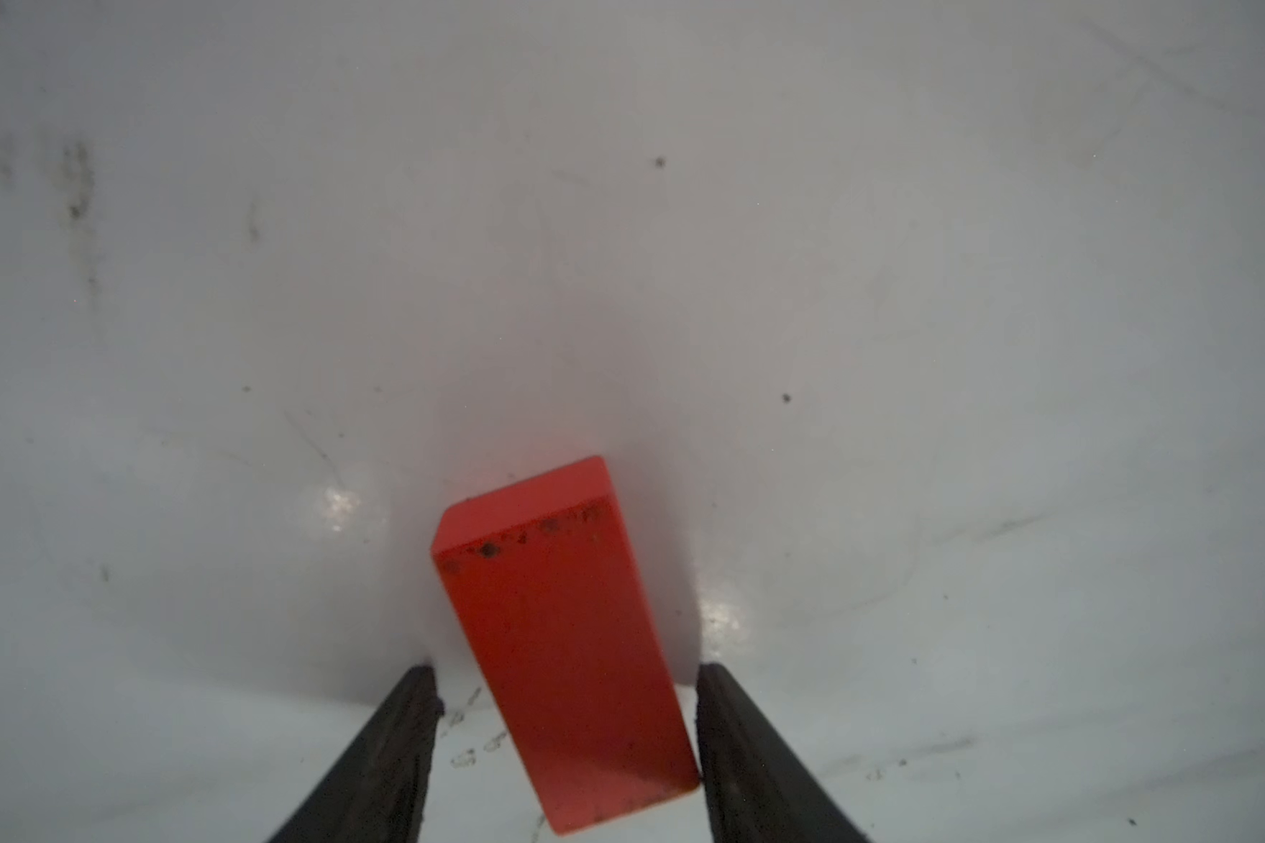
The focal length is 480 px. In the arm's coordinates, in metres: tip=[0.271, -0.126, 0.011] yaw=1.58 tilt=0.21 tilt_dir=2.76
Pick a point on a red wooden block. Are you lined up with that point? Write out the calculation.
Red wooden block: pixel (528, 549)
Going straight down, the gripper lands at: (569, 694)
Error right in the picture: about -0.008 m
Error up in the picture: about 0.037 m
Picture right, in the arm's axes = (cos(yaw), sin(yaw)) = (cos(1.58), sin(1.58)) = (-0.009, 1.000)
Picture up, in the arm's axes = (-sin(yaw), cos(yaw)) = (-1.000, -0.009)
Move = error right * picture right + error up * picture up = -0.008 * (-0.009, 1.000) + 0.037 * (-1.000, -0.009) = (-0.037, -0.008) m
Target = tip + move = (0.271, -0.126) + (-0.037, -0.008) = (0.234, -0.134) m
Length of the move = sqrt((-0.037)^2 + (-0.008)^2) = 0.038 m
Lined up (within 0.02 m)? 0.038 >= 0.02, so no
